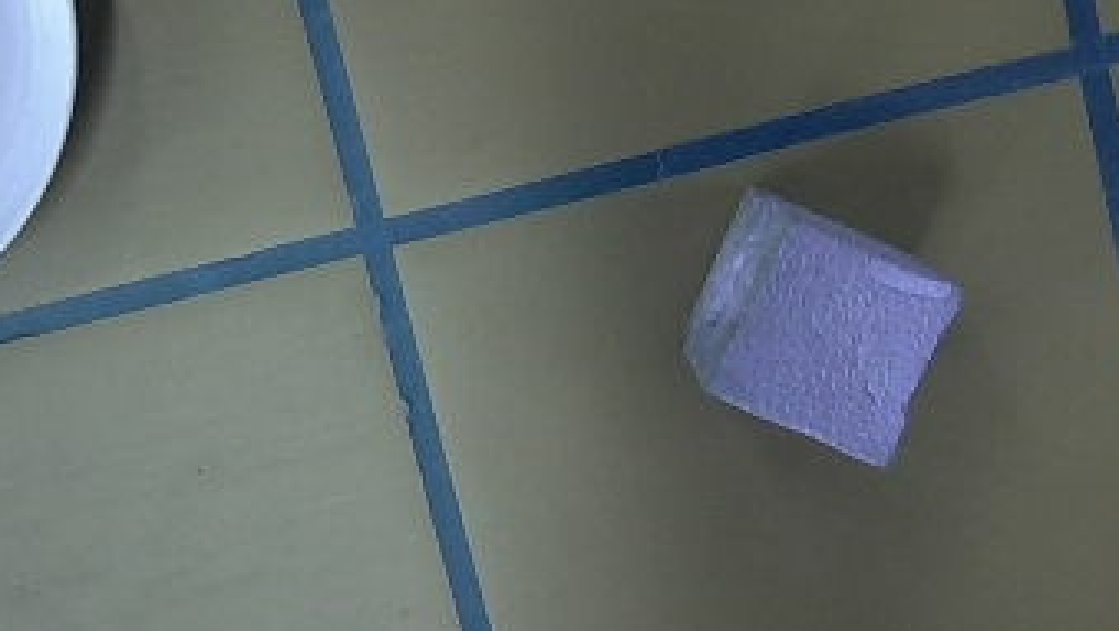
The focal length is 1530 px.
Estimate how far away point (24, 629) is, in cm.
53.5
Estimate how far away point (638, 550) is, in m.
0.519
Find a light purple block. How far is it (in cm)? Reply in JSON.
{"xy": [816, 328], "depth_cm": 44.4}
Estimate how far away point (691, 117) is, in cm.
50.2
